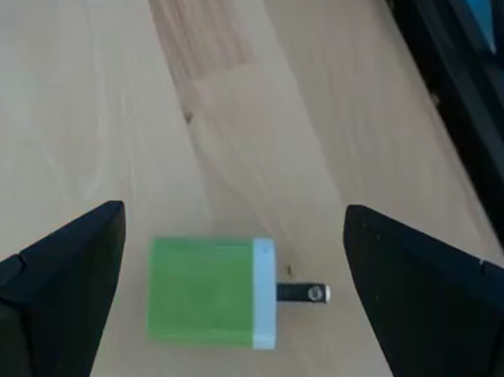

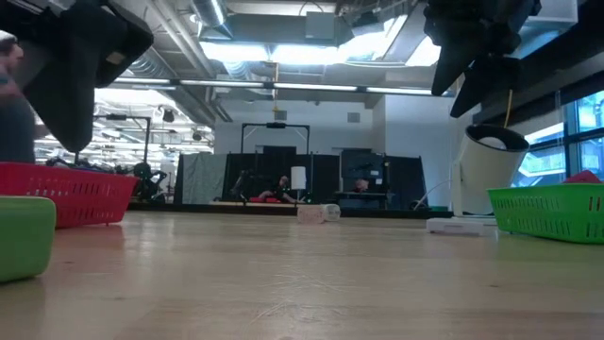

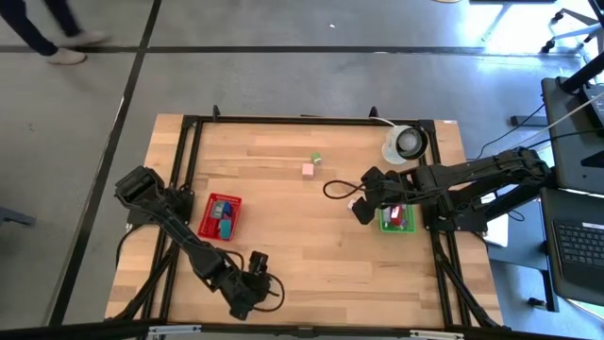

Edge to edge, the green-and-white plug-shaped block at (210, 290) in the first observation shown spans 4.2cm.
